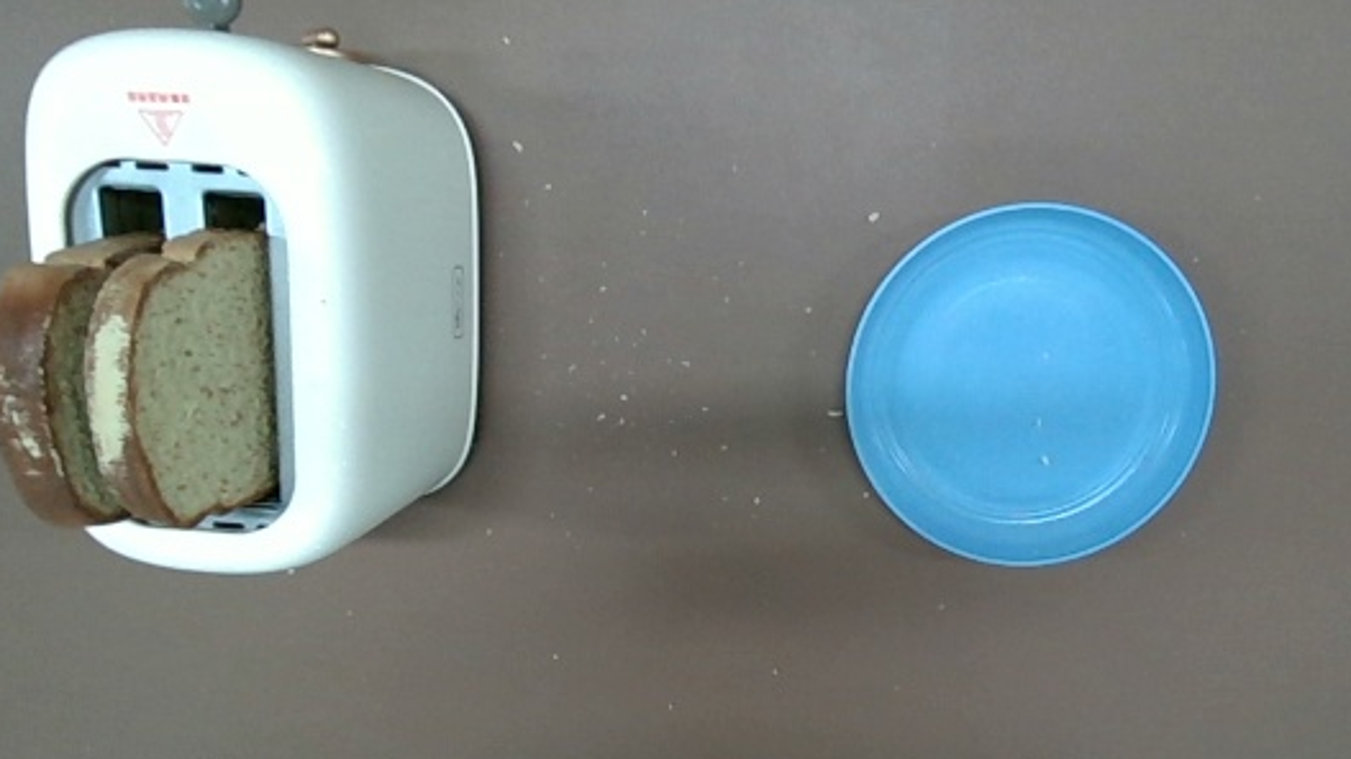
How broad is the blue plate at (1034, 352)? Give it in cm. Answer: Approximately 20 centimeters
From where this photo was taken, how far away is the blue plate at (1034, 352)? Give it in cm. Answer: Approximately 55 centimeters
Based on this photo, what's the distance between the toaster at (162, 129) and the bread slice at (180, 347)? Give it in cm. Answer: Approximately 9 centimeters
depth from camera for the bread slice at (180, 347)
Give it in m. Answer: Approximately 0.36 meters
